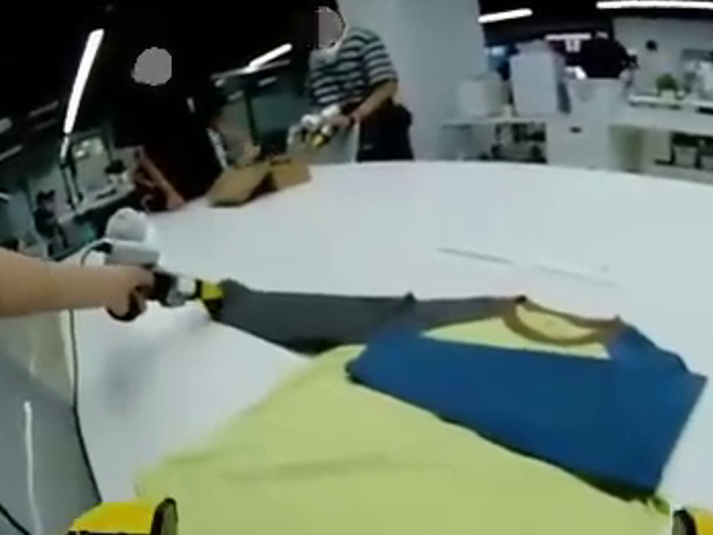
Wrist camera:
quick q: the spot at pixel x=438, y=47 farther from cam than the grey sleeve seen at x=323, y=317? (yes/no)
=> Yes.
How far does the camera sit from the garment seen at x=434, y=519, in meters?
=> 0.247 m.
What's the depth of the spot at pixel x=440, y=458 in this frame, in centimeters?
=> 29.4 cm.
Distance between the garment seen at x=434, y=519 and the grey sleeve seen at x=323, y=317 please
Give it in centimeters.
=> 32.1 cm.
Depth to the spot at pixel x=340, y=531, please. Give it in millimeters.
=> 255 mm.
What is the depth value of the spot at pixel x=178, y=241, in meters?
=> 1.136 m.
